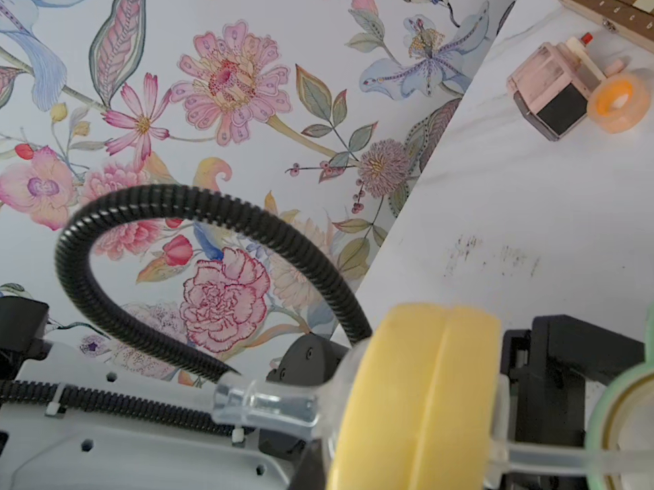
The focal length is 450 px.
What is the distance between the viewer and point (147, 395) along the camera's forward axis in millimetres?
261

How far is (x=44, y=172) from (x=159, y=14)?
0.745ft

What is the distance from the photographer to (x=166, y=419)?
25.5 cm

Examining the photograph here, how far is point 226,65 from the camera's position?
0.602 meters

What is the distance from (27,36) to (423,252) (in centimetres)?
51.5

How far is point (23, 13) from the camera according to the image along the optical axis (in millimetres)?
527

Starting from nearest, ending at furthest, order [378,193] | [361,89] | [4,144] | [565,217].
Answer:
[565,217] → [4,144] → [361,89] → [378,193]

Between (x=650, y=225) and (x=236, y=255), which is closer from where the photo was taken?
(x=650, y=225)

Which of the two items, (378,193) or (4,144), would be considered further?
(378,193)

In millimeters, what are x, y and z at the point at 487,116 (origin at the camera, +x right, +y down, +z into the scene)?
(217, -162, 572)

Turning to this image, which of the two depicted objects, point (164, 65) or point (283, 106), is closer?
point (164, 65)

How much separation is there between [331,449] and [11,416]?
0.683 ft

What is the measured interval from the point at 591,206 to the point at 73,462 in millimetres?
415

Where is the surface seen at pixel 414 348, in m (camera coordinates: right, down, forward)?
(0.016, 0.016, 0.079)

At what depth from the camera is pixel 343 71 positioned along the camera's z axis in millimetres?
642

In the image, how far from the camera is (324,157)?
683mm

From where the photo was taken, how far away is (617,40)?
0.426 meters

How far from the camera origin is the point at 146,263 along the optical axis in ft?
2.197

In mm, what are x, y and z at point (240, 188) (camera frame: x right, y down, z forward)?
(-120, -79, 667)

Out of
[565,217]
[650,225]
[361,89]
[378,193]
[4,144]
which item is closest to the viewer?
[650,225]

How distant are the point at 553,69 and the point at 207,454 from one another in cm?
42.5

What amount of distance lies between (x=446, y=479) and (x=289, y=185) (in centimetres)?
63.2

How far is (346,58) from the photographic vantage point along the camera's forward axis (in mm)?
637
